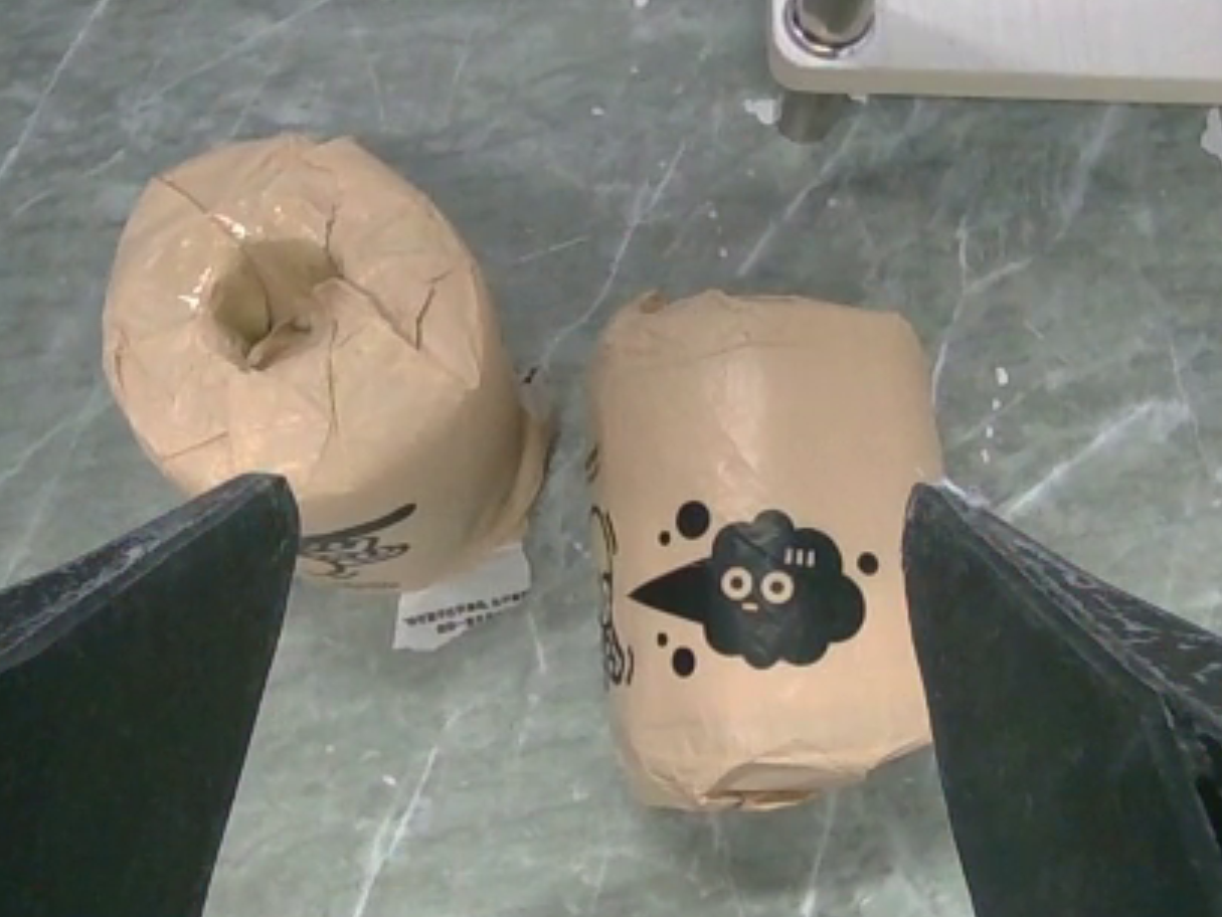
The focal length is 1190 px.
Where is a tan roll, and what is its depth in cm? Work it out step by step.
Pixel: (300, 327)
Edges: (148, 455), (483, 287)
Apparent size = sqrt((483 - 148)**2 + (455 - 287)**2) = 375 px
Physical size ~ 9.5 cm
Depth = focal length * physical size / apparent size = 1190 * 9.5 / 375 = 30.1 cm
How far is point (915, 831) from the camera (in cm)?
38.0
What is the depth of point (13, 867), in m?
0.091
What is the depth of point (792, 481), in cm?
31.0
